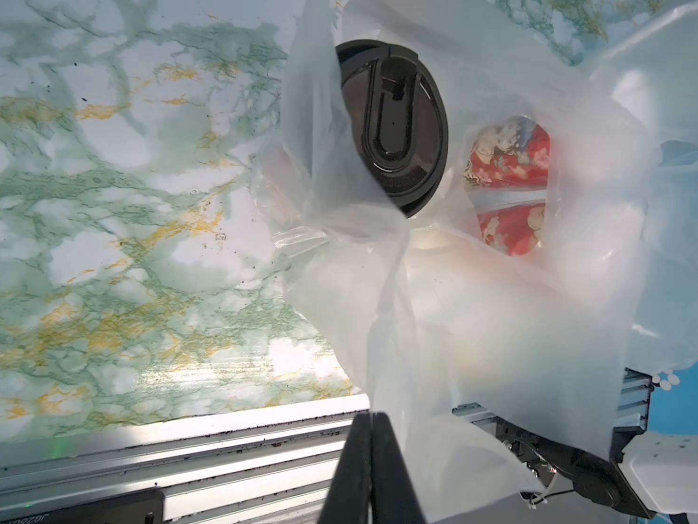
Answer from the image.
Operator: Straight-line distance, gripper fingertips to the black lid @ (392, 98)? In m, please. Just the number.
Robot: 0.142
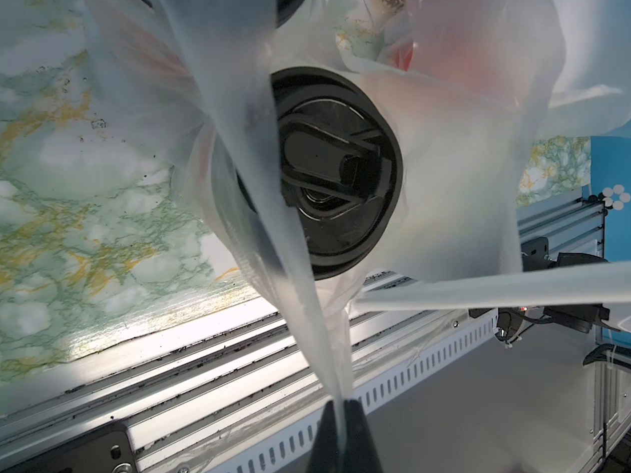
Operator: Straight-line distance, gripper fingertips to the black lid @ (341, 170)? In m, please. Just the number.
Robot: 0.089
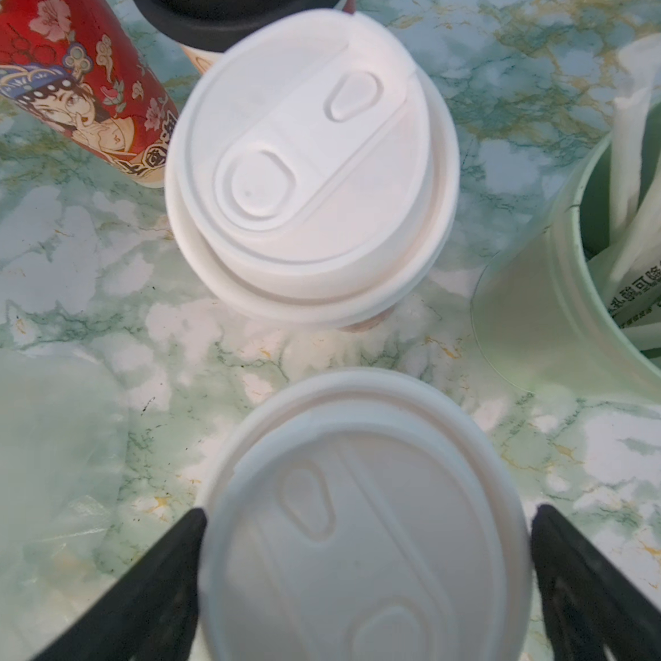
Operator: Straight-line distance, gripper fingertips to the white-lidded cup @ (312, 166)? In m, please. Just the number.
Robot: 0.090
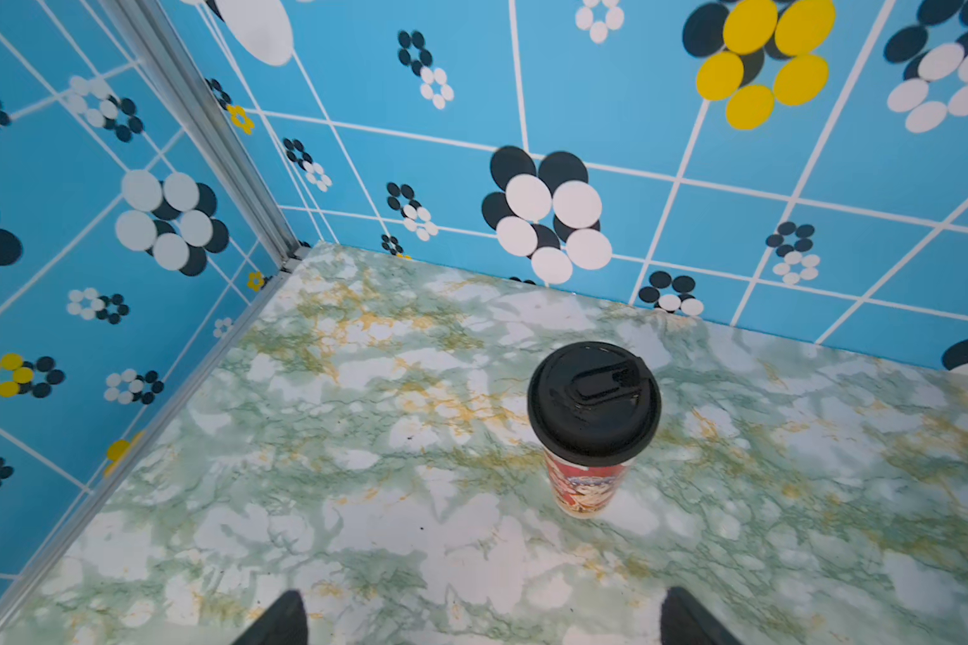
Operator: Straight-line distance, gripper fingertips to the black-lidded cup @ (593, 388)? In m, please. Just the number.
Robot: 0.207
